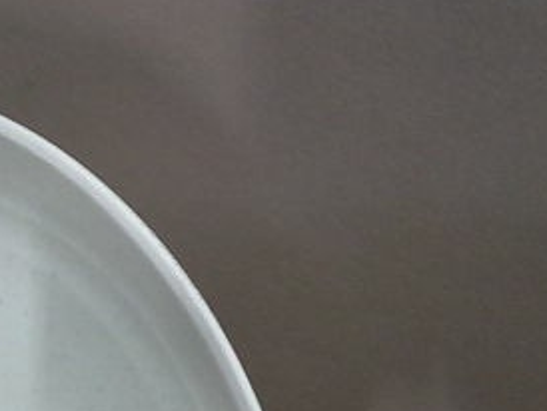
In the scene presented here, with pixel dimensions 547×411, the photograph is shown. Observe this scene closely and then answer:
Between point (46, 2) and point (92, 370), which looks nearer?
point (92, 370)

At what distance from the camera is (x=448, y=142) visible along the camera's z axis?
21.5cm

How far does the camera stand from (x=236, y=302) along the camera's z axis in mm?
221

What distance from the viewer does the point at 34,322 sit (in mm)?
203

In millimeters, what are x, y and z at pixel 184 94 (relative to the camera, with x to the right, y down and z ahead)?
(-22, -27, 224)

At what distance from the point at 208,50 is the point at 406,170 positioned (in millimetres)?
56

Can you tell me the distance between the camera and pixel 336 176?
0.219m

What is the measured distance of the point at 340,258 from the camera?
21.8 centimetres

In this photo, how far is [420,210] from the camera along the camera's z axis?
0.216 meters

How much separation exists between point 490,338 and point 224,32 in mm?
94

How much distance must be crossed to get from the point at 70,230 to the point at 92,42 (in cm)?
5.4

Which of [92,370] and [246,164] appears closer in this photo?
[92,370]

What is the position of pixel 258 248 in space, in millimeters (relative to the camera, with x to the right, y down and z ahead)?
(-4, 10, 221)

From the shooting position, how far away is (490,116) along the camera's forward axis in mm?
213

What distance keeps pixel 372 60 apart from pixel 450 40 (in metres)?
0.018

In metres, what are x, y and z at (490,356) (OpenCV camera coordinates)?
(0.048, 0.034, 0.213)

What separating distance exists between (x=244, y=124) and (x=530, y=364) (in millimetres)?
85

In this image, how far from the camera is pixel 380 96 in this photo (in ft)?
0.713

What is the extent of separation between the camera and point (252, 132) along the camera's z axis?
0.727ft

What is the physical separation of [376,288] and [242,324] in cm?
3.3
